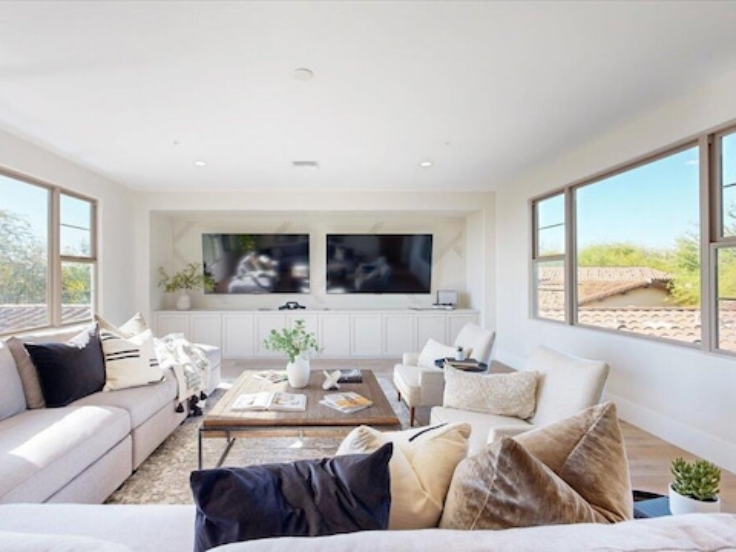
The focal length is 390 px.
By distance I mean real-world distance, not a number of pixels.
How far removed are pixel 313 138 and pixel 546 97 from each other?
181cm

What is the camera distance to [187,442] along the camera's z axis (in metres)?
2.77

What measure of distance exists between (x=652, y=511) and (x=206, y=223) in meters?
5.95

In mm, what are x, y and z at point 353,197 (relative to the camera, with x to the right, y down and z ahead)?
(-234, -1109, 5483)

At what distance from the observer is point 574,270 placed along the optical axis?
14.0ft

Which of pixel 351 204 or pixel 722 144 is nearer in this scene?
pixel 722 144

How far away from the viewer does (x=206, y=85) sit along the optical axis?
2.41 meters

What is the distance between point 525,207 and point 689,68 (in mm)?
2461

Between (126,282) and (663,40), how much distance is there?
567 cm

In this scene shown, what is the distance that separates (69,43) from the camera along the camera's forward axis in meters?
1.92

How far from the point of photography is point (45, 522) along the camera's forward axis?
1.20m

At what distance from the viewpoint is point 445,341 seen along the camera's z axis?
18.9 ft

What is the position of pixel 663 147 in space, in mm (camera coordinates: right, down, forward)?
(2188, -963, 3189)

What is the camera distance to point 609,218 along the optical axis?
3.86 metres

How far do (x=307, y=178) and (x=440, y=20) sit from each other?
302 centimetres

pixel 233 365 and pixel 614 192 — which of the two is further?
pixel 233 365

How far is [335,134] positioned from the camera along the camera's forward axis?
3.34 meters

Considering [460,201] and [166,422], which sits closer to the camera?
[166,422]

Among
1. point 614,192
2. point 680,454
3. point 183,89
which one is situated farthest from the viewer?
point 614,192

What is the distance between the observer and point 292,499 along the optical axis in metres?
0.83

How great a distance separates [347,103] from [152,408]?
2.52m

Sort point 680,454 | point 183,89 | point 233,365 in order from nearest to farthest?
point 183,89, point 680,454, point 233,365

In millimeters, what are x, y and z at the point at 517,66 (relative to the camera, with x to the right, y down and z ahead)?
(867, -1240, 2421)
